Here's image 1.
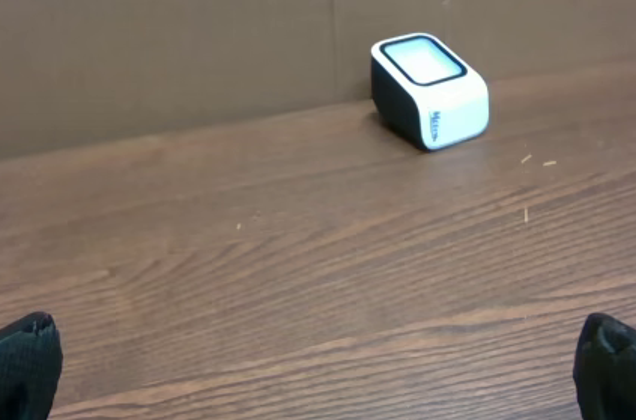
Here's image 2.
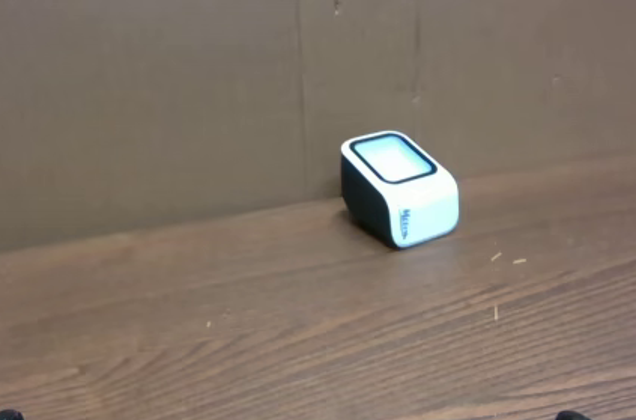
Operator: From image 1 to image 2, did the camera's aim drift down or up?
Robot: Up
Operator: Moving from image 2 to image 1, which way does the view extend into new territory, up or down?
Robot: Down
